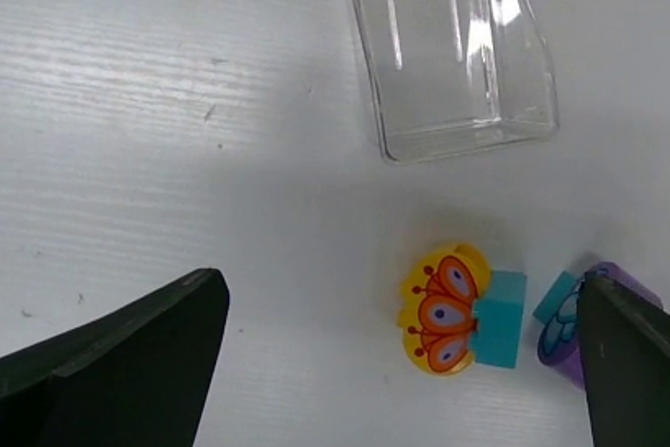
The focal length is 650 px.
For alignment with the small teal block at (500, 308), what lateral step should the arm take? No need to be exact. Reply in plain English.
The left/right displacement of the small teal block at (500, 308) relative to the tool tip is 4 centimeters right.
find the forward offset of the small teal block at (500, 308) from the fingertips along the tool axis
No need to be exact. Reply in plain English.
The axial distance from the jaws to the small teal block at (500, 308) is 7 centimeters.
